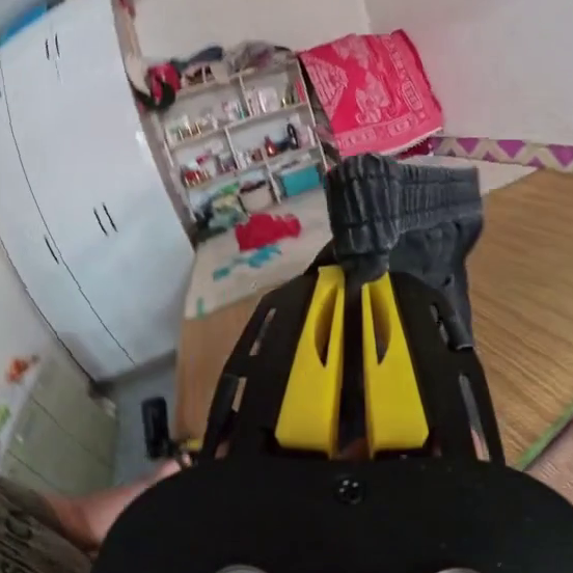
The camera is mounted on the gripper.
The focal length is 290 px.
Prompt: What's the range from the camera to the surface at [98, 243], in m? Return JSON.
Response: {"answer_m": 2.065}

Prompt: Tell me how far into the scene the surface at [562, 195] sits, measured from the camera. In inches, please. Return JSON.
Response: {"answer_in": 39.6}

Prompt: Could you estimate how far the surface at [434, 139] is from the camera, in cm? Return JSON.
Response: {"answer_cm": 233.6}

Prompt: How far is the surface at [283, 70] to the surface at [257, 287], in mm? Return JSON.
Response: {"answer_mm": 2152}

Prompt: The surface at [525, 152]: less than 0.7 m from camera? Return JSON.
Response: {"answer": false}

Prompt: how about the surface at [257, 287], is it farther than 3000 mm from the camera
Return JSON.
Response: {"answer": false}

